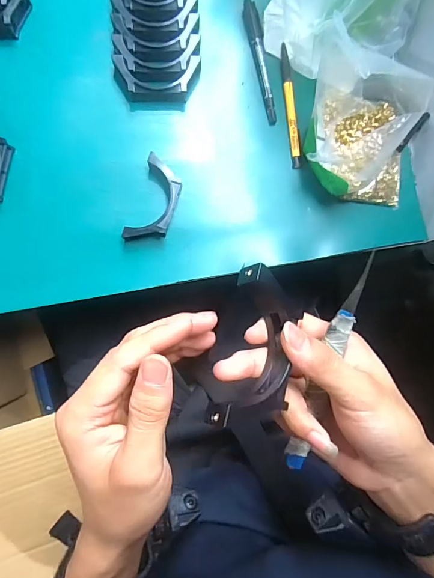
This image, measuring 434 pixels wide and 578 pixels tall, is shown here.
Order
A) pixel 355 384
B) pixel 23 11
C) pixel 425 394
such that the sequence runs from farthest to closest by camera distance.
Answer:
1. pixel 425 394
2. pixel 23 11
3. pixel 355 384

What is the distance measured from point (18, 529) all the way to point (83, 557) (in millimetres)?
308

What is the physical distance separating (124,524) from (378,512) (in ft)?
0.57

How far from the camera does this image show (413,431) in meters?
0.22

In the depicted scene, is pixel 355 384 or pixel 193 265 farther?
pixel 193 265

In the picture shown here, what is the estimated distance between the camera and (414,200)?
0.41 meters

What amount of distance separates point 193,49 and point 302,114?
13.7 cm

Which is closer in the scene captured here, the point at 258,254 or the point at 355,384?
the point at 355,384

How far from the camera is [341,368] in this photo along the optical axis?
209 millimetres

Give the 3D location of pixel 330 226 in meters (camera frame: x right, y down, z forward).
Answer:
(0.126, -0.069, 0.407)

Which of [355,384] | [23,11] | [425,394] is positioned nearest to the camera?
[355,384]

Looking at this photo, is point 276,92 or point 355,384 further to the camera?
point 276,92

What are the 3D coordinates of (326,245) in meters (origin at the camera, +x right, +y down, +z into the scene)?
(0.119, -0.048, 0.401)

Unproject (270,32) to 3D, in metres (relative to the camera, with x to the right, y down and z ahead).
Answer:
(0.059, -0.284, 0.407)

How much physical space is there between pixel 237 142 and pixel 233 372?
11.35 inches

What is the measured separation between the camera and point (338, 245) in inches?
15.80

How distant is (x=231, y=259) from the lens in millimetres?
407

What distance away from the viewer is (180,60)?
0.39 m

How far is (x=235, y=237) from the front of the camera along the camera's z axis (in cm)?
40.9

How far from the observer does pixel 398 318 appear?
100.0 cm

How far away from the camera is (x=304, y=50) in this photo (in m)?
0.37

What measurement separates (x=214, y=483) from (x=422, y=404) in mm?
806

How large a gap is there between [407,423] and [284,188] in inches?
10.78
